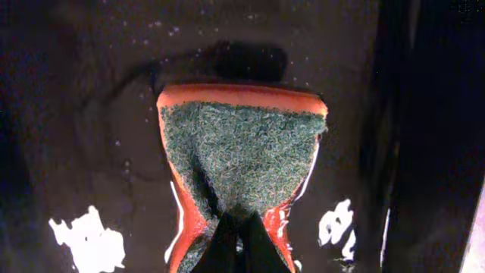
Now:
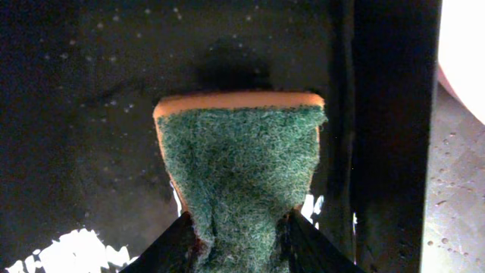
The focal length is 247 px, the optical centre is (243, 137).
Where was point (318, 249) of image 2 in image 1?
on the gripper
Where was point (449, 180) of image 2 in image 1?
out of view
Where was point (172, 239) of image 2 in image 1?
on the gripper
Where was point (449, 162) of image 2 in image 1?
out of view
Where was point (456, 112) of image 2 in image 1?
out of view
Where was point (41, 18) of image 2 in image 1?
out of view
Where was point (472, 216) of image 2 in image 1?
out of view
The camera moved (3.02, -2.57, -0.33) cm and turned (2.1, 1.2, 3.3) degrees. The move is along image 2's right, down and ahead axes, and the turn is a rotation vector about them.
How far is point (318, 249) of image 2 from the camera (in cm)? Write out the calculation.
Match in image 1: it moves with the camera, so can't triangulate
Estimated depth ≈ 6.4 cm
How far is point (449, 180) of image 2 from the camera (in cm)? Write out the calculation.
Match in image 1: out of view, so can't triangulate
Estimated depth ≈ 11.5 cm
